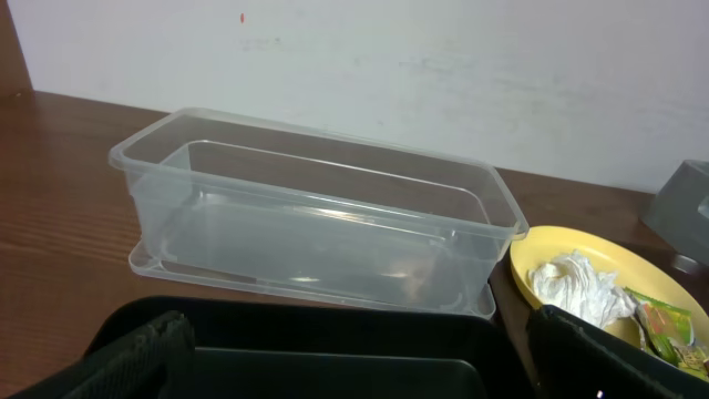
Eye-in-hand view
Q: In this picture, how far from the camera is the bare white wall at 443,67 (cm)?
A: 54.1 cm
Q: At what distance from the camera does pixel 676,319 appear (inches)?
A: 13.3 in
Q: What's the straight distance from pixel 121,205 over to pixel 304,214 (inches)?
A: 9.4 in
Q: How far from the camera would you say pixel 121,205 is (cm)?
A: 38.0 cm
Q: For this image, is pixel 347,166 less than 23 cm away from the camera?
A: nope
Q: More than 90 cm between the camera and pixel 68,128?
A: nope
